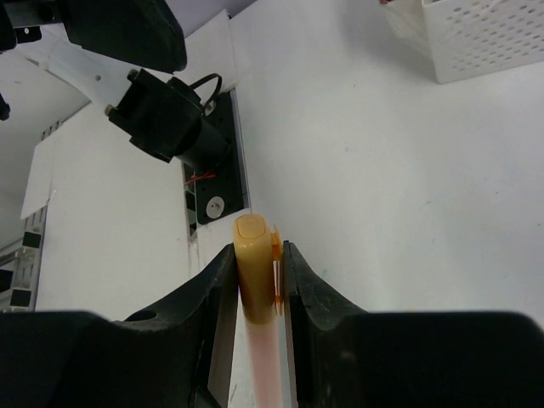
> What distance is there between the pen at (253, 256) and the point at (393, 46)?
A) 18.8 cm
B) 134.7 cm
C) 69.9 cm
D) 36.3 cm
D) 36.3 cm
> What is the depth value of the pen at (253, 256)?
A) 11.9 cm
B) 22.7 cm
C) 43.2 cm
A) 11.9 cm
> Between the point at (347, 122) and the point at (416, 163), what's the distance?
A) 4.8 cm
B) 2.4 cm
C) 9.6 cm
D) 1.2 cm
C) 9.6 cm
